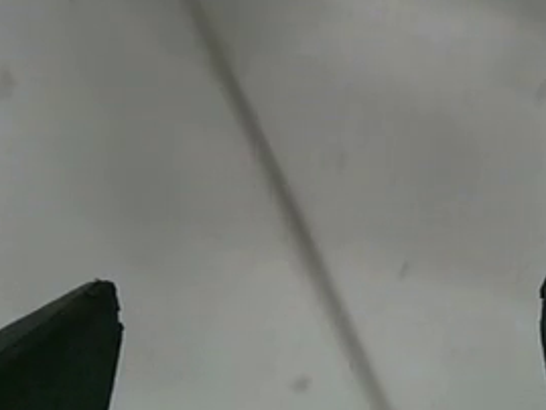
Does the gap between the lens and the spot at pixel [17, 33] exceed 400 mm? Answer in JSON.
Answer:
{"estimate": false}
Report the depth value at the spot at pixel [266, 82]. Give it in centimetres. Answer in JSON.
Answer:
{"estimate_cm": 18.3}
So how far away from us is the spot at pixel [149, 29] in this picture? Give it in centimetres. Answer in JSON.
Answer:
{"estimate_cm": 18.2}
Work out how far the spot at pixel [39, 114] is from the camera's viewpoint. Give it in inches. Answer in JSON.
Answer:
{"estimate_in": 8.1}
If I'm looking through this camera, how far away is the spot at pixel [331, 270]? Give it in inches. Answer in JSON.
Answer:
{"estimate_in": 8.5}
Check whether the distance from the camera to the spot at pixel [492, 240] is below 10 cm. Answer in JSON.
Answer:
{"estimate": false}
